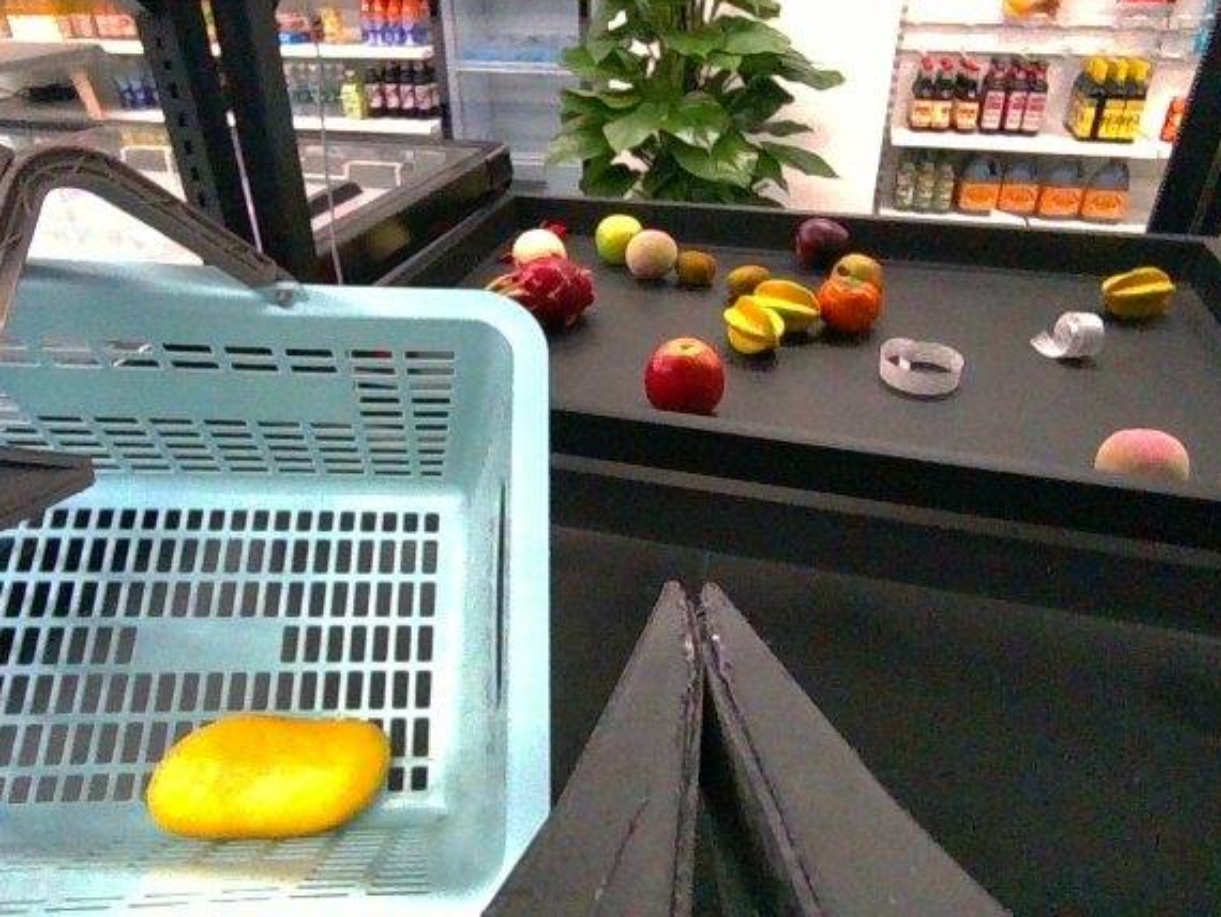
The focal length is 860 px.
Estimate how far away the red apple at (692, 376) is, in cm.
99.4
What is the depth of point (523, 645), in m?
0.350
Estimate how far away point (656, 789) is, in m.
0.067
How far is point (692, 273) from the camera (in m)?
1.315
